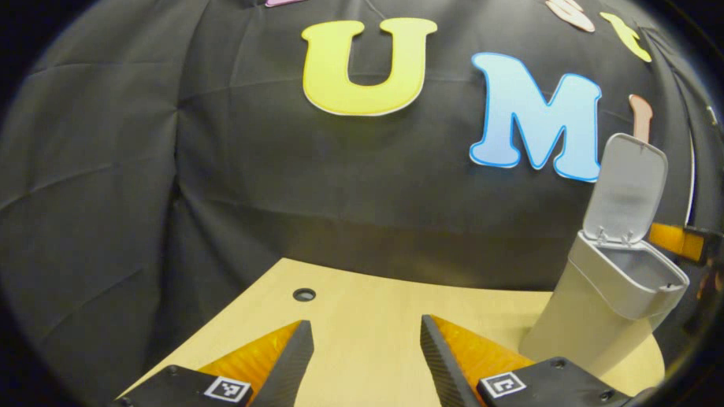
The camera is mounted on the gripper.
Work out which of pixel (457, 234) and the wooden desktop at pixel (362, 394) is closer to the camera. The wooden desktop at pixel (362, 394)
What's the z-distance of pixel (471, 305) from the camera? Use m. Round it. 0.58 meters
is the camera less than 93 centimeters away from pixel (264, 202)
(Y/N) Y
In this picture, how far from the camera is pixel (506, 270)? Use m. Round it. 0.57 meters
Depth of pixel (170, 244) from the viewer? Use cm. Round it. 77 centimeters
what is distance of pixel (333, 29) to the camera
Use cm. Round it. 53 centimeters
